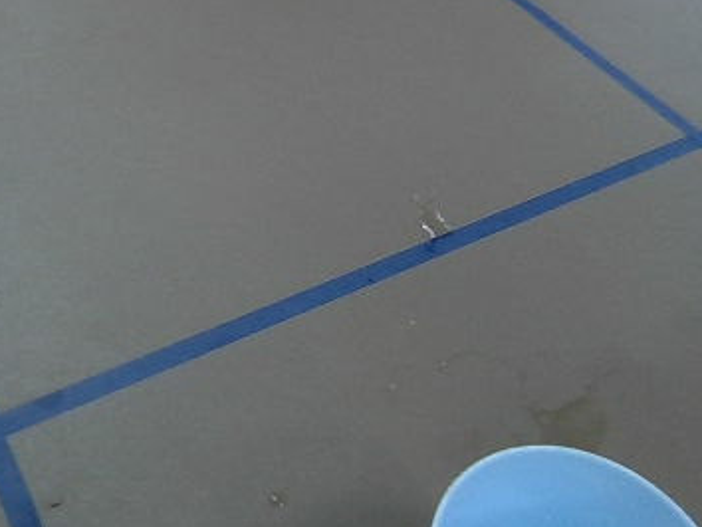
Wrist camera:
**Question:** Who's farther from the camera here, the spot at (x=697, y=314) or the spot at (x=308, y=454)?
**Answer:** spot at (x=697, y=314)

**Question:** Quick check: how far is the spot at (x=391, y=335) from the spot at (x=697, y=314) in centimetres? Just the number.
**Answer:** 14.5

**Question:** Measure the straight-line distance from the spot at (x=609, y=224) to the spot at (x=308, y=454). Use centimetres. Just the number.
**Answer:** 20.6

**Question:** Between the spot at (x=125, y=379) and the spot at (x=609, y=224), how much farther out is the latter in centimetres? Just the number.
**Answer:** 11.4

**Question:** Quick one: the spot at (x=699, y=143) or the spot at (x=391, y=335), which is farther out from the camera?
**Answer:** spot at (x=699, y=143)

